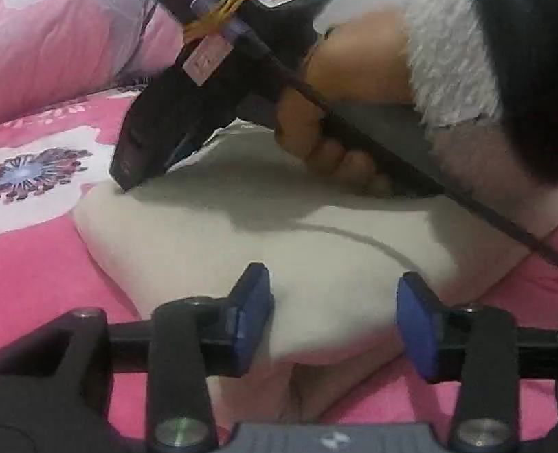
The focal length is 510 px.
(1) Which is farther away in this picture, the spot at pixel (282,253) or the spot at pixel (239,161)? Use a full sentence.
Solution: Looking at the spot at pixel (282,253) and the spot at pixel (239,161), the one further back is the spot at pixel (239,161).
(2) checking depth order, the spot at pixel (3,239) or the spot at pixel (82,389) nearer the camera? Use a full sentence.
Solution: Of the spot at pixel (3,239) and the spot at pixel (82,389), the lower depth value goes to the spot at pixel (82,389).
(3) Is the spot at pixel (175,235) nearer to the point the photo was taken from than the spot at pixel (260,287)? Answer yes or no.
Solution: No.
